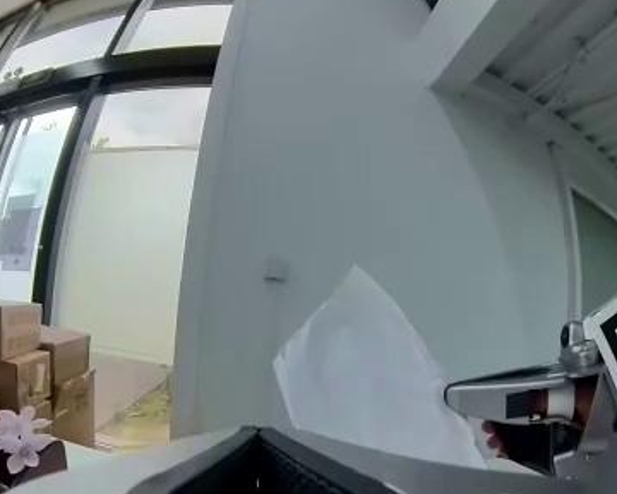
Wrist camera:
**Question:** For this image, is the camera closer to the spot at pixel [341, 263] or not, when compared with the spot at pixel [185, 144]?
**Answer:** yes

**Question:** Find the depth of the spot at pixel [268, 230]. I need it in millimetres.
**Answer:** 1040 millimetres

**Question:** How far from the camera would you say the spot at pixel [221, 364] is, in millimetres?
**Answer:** 870 millimetres

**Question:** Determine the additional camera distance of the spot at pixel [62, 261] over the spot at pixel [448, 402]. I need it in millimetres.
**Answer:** 894 millimetres

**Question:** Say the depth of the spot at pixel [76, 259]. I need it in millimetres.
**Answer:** 1112 millimetres

